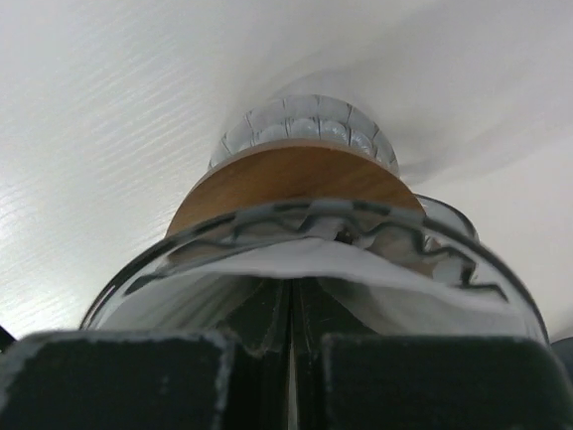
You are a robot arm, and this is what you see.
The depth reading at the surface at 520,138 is 24 cm.
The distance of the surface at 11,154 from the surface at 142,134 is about 7 cm.
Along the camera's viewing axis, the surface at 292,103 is 21 cm out.
